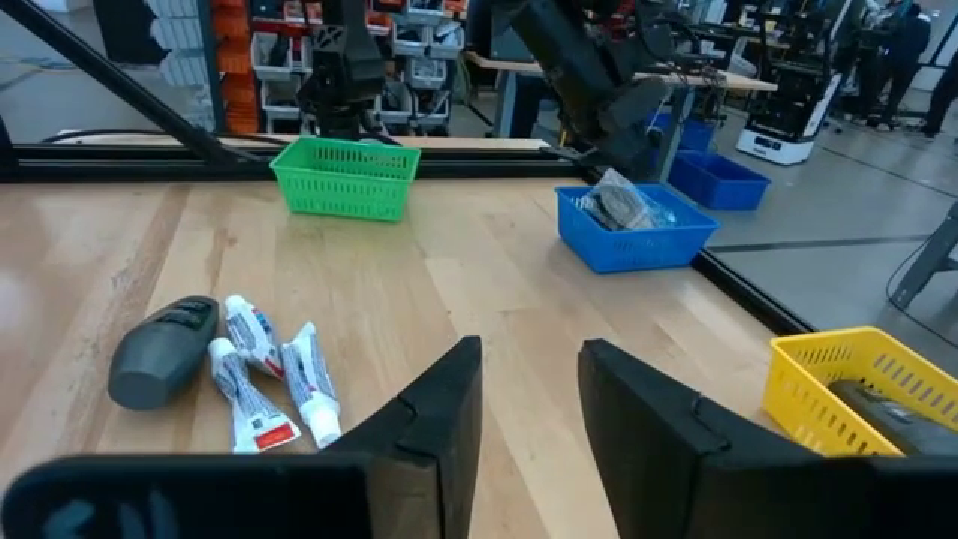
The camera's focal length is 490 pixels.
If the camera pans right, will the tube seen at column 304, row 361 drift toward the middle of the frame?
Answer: no
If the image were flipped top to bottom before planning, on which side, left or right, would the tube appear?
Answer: left
